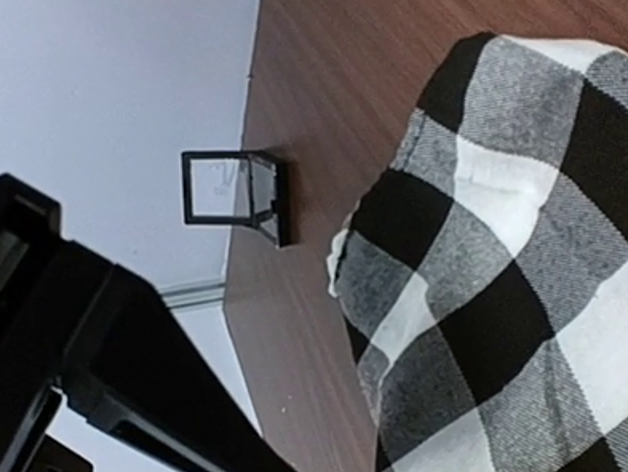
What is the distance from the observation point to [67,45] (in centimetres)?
44.6

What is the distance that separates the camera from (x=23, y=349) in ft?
0.248

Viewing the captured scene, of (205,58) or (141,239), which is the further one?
(141,239)

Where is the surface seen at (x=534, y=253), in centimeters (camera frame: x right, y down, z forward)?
(7.8, 0.5, 18.1)

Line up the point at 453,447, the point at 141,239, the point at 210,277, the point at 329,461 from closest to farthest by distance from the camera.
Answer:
the point at 453,447 < the point at 329,461 < the point at 141,239 < the point at 210,277

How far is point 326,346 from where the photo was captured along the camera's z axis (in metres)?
0.396

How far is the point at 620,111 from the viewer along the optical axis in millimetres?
128

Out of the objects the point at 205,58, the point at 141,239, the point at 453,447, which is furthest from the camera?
the point at 141,239

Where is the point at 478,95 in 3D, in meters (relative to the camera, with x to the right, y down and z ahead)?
(0.054, -0.047, 0.169)

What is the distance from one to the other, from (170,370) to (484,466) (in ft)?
0.395

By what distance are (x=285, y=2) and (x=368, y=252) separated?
22.7 centimetres

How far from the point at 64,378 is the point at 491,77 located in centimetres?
14.8

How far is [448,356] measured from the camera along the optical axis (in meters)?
0.194

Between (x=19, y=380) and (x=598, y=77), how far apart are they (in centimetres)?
15.2

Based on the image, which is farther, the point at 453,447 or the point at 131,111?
the point at 131,111

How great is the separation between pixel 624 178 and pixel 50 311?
0.148 meters

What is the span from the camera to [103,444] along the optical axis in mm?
619

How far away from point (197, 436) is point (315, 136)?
29.5cm

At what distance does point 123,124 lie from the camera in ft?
1.759

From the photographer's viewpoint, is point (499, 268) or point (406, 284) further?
point (406, 284)

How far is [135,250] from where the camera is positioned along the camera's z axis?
69.2cm

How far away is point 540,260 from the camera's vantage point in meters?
0.177

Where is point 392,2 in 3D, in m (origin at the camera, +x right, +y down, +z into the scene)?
(0.040, -0.116, 0.251)
